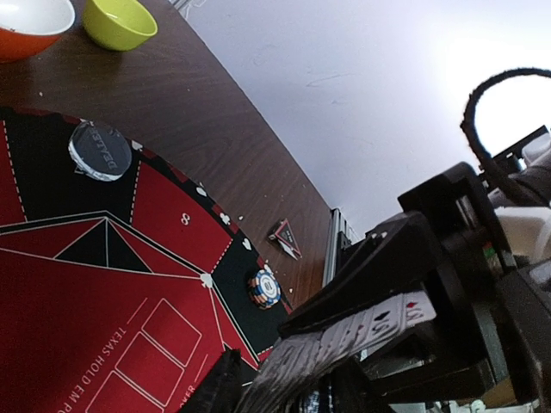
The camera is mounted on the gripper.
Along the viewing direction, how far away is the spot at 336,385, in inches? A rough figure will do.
3
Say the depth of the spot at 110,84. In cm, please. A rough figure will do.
27
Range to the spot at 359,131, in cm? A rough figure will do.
69
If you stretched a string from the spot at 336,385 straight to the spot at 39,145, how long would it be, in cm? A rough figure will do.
25
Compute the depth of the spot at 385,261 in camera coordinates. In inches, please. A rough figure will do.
4
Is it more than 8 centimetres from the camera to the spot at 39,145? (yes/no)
Yes
